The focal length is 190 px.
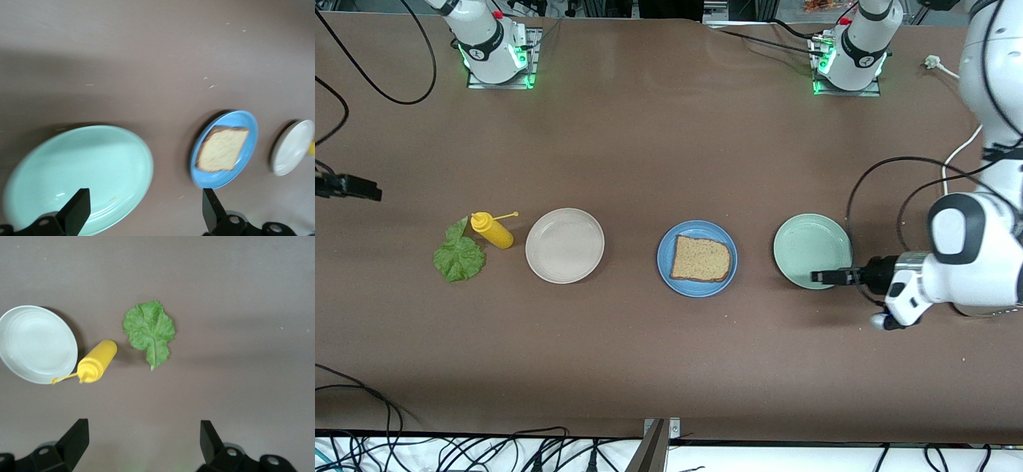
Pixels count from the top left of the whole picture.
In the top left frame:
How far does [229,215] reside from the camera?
11.0 cm

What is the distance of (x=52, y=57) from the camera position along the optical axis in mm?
221

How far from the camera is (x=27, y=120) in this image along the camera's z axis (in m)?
0.229

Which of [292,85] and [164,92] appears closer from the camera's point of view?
[164,92]

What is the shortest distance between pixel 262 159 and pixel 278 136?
0.290ft

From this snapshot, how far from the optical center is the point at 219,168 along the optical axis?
0.428 m

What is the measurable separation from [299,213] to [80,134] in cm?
133.1

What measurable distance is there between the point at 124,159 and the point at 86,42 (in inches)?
7.07

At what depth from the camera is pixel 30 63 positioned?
21.2cm

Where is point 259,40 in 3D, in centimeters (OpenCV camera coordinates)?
(21.0, -16.5, 39.5)

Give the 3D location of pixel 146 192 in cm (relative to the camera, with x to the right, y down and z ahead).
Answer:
(-2.5, 14.3, 37.9)

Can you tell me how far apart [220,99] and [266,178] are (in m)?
0.434

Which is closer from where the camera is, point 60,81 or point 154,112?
point 60,81

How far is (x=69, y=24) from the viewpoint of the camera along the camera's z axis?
21.8cm

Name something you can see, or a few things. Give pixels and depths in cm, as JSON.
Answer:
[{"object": "plate", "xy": [245, 126], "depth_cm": 43.1}, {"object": "slice", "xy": [222, 148], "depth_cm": 40.4}]

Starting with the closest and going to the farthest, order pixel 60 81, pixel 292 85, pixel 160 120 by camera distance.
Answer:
1. pixel 60 81
2. pixel 160 120
3. pixel 292 85

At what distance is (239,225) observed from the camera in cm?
9.9

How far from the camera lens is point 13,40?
19.8cm
